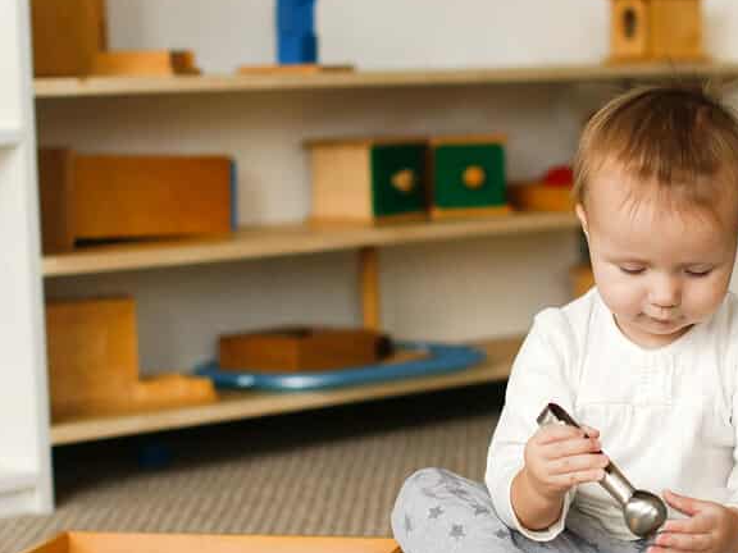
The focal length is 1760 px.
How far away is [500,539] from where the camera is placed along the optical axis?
138 cm

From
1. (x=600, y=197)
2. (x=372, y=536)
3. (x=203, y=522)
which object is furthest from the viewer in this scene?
(x=203, y=522)

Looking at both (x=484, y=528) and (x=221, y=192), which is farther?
(x=221, y=192)

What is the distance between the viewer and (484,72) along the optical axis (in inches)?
96.4

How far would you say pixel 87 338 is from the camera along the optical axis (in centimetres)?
222

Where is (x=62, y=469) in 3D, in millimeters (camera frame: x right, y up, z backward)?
(-398, -251, -2301)

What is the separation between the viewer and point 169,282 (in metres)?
2.52

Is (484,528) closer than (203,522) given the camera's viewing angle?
Yes

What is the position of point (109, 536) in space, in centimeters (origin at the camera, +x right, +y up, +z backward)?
(-24, -24, -162)

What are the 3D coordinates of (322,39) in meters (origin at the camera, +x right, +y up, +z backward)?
(-0.07, 0.35, -2.64)

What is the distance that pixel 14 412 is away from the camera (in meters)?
2.07

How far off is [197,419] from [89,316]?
188 millimetres

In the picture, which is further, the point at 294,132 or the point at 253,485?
the point at 294,132

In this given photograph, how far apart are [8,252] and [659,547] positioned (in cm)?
106

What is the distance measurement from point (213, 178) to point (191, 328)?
1.04 ft

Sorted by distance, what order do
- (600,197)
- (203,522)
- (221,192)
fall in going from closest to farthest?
1. (600,197)
2. (203,522)
3. (221,192)

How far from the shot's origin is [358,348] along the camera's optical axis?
7.95 ft

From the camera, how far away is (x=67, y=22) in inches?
88.8

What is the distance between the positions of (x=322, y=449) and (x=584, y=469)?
3.84ft

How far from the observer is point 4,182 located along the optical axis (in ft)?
6.72

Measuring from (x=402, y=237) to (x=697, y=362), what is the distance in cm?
105

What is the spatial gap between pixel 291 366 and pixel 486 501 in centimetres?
95

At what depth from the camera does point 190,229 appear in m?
2.28
